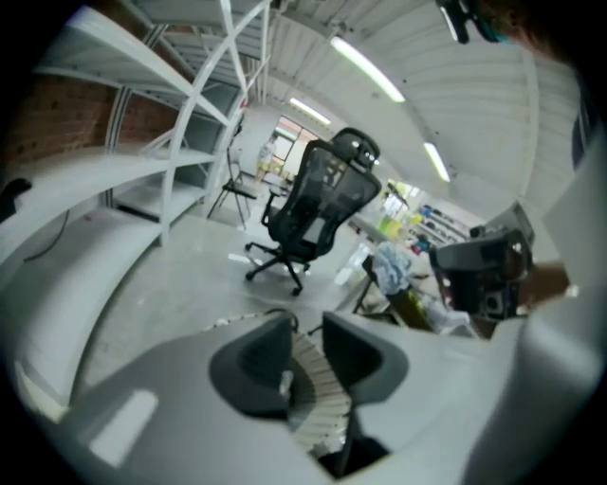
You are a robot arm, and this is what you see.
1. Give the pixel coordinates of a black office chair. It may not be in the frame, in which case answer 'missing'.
<318, 205>
